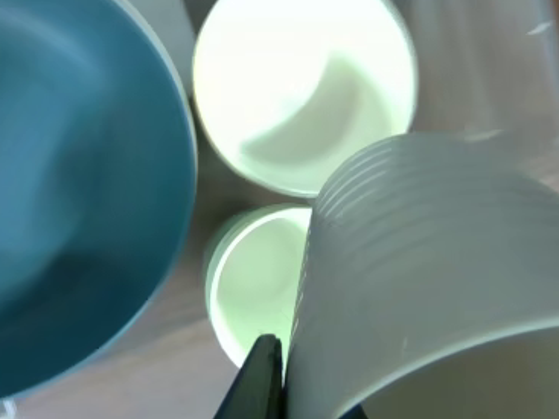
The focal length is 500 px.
The camera sees the spot at pixel (241, 19) at a depth of 23.9 centimetres.
Along the optical axis, the spot at pixel (188, 86) lies beyond the spot at pixel (244, 57) by 3.9 centimetres.
The camera depth at the spot at pixel (113, 268) is 26.1 centimetres.
The depth of the spot at pixel (133, 162) is 26.5 centimetres.
